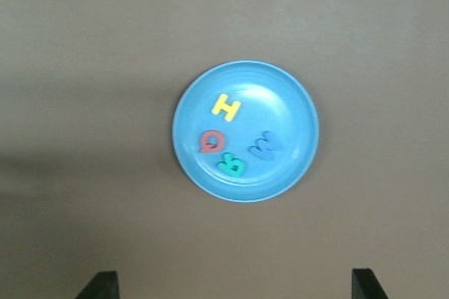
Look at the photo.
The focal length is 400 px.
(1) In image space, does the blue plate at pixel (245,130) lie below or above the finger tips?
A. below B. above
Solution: B
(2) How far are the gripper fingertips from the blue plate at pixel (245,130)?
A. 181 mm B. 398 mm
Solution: B
